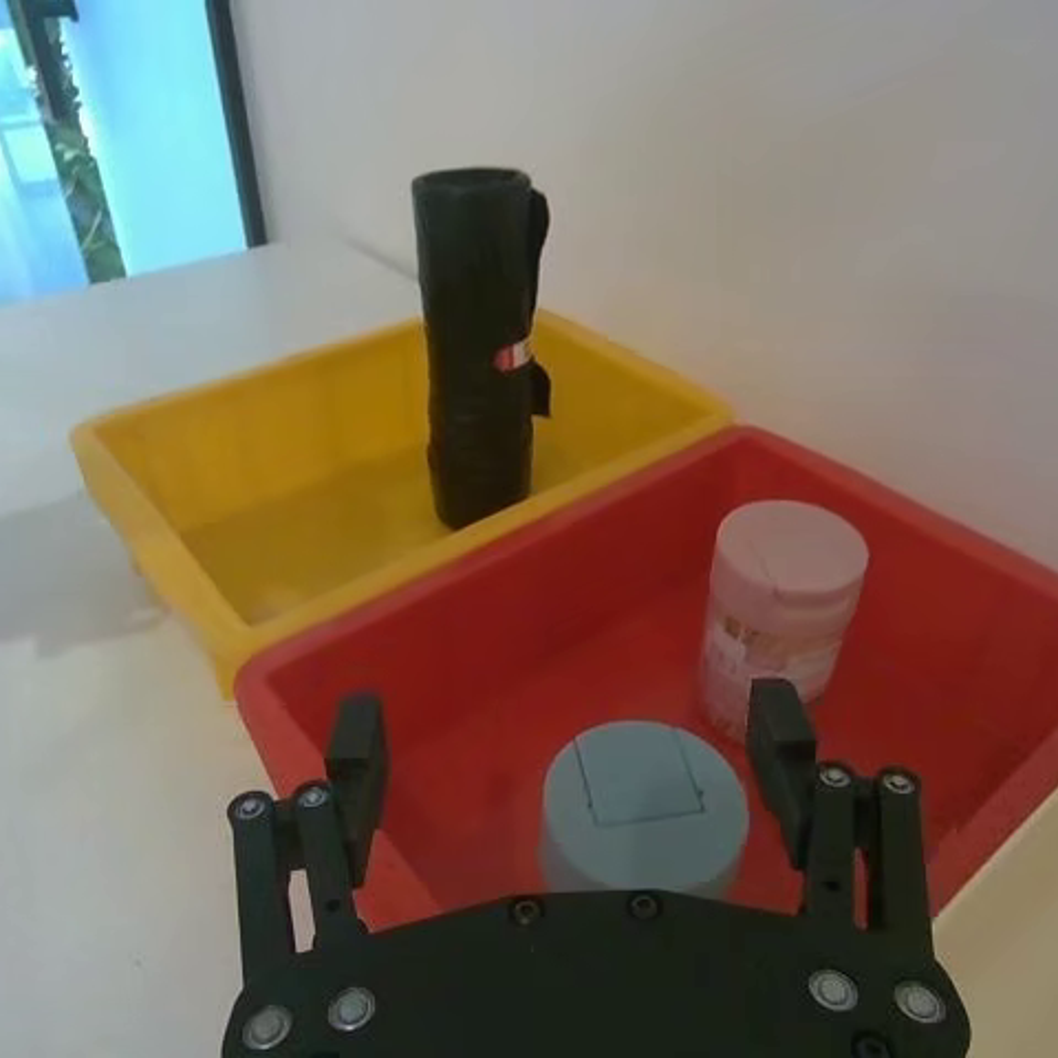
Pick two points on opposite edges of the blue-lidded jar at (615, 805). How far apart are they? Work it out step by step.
Actual span ~ 4.7 cm
Opposite edges: (543, 803), (748, 811)
Apparent span = sqrt((748 - 543)**2 + (811 - 803)**2) = 205 px
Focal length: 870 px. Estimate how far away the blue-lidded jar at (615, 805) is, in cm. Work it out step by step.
Depth = focal length * actual span / apparent span = 870 * 4.7 / 205 = 19.9 cm
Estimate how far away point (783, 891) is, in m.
0.264
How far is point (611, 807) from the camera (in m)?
0.201
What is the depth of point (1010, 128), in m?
0.303
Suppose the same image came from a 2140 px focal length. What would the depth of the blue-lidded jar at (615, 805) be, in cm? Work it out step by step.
Depth = focal length * actual span / apparent span = 2140 * 4.7 / 205 = 49.1 cm
